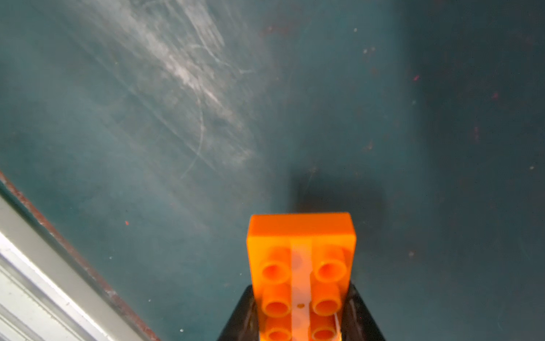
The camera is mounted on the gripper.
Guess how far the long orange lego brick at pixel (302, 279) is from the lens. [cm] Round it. Maybe 8 cm.
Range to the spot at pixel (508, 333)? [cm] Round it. Estimated at 13 cm.
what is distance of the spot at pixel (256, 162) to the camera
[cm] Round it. I'd estimate 10 cm.
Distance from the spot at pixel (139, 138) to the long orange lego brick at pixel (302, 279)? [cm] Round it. About 8 cm, straight-line.
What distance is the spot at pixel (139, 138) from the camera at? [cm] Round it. Depth: 10 cm.
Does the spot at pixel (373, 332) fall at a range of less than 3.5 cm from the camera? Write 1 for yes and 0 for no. 0
